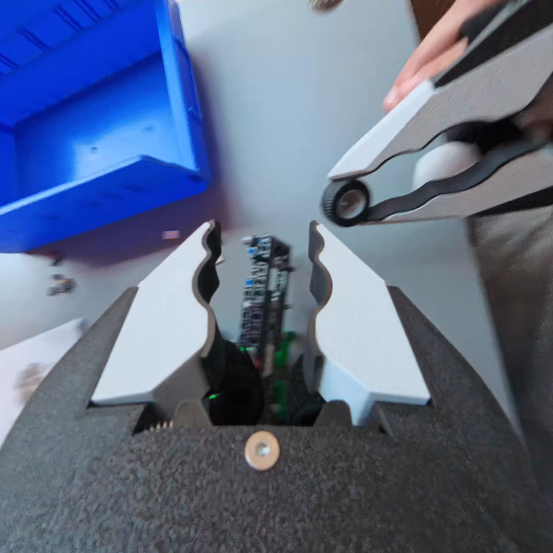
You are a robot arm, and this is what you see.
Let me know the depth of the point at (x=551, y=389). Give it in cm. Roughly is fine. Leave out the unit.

33

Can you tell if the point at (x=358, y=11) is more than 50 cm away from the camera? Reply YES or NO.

NO

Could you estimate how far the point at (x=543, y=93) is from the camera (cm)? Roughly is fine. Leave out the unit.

13

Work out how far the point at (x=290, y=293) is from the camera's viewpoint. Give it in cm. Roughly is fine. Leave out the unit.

26

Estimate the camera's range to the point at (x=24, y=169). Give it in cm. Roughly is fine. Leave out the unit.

34

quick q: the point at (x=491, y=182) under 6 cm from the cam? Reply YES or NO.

NO

